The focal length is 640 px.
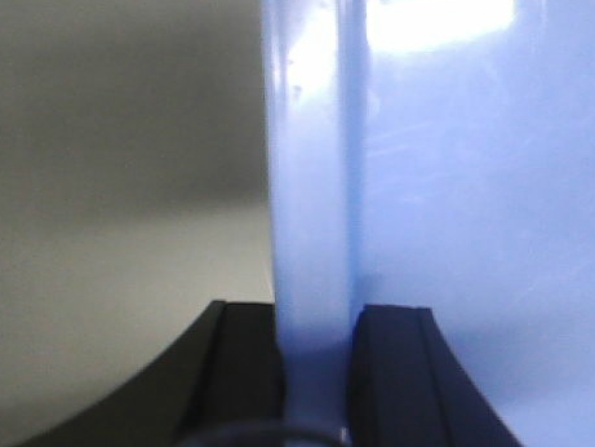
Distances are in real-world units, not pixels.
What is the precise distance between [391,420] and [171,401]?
0.089 feet

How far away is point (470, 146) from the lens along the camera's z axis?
129 mm

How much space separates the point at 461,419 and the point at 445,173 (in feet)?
0.207

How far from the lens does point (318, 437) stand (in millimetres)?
105

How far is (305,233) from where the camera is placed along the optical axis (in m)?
0.100

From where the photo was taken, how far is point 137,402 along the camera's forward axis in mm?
78

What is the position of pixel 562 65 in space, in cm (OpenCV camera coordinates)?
(5.2, -3.1, 12.6)

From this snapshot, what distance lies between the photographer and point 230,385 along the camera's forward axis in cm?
8.8

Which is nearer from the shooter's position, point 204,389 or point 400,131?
point 204,389

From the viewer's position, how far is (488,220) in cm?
13.3

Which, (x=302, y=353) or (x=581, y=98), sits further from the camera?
(x=581, y=98)

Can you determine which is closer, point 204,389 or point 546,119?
point 204,389

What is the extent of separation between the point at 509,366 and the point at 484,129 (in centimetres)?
5.6

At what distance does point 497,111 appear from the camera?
127mm

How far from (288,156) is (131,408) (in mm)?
42

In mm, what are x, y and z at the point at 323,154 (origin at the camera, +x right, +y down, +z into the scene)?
(4, -10, 96)

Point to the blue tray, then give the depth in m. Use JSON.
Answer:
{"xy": [528, 189], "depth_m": 0.132}

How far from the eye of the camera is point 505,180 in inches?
5.14
